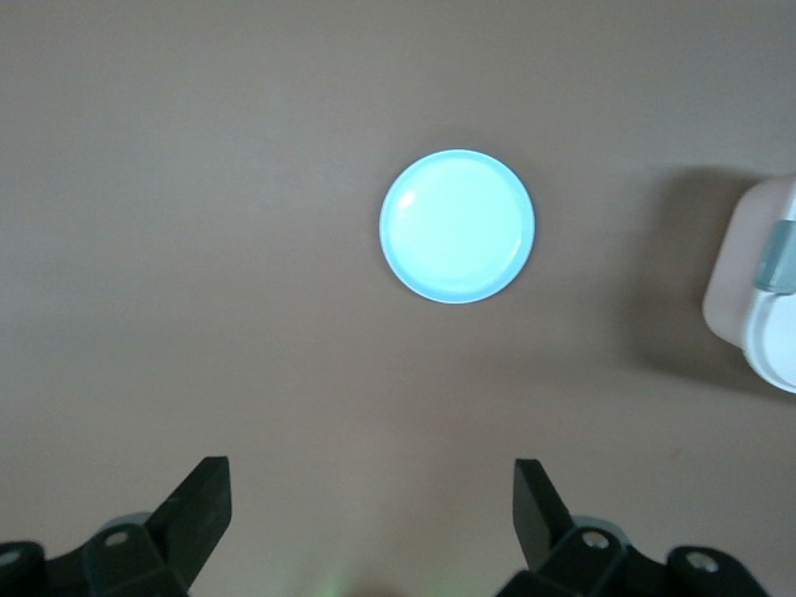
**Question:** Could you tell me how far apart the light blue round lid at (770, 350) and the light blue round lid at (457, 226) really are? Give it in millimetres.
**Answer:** about 345 millimeters

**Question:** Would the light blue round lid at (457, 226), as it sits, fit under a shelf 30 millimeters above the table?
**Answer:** yes

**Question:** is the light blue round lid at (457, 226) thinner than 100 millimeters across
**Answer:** no

